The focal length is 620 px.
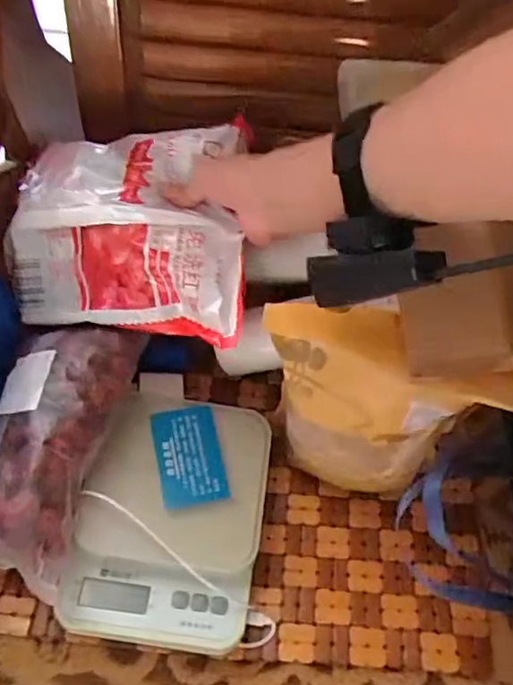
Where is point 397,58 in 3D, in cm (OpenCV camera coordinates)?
(11.9, -24.0, 53.2)

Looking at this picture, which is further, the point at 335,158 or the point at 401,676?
the point at 401,676

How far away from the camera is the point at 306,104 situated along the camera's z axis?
1.855 ft

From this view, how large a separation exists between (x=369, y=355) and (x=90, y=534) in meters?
0.256

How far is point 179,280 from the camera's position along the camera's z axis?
1.600 ft

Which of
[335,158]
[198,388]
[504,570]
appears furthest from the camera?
[198,388]

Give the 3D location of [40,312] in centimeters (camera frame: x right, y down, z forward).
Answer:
(-18.5, -2.6, 53.6)

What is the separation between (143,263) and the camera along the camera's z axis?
1.620 ft

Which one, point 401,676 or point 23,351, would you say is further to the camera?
point 23,351

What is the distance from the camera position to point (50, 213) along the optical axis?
51.3cm

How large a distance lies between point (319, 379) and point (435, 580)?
0.206m

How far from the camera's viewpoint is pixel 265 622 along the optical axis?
1.583 ft

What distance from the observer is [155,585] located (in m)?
0.478

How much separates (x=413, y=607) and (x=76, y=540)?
272mm

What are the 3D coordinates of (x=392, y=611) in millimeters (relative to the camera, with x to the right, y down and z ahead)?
(110, 216, 495)

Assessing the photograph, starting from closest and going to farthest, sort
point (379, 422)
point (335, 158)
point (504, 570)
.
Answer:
point (335, 158) < point (379, 422) < point (504, 570)

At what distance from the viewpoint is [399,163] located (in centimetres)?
30.8

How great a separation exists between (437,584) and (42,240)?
0.434 meters

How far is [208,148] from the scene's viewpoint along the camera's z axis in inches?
20.14

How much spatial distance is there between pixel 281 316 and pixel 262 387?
0.785ft

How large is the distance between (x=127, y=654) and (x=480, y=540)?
0.303 metres

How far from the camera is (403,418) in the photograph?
0.446 meters

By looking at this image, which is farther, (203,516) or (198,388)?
(198,388)
